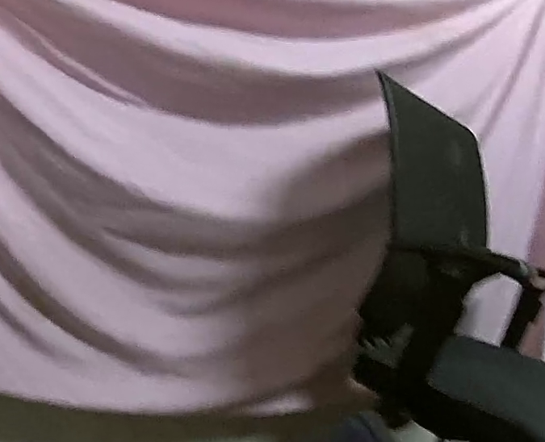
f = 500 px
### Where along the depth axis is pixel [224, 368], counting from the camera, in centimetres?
101.5 cm

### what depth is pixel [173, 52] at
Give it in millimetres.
934 mm

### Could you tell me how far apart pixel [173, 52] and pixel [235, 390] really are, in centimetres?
71.4 cm

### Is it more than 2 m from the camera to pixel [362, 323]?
no

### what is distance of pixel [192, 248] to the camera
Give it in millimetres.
970 mm

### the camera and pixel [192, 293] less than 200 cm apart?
yes

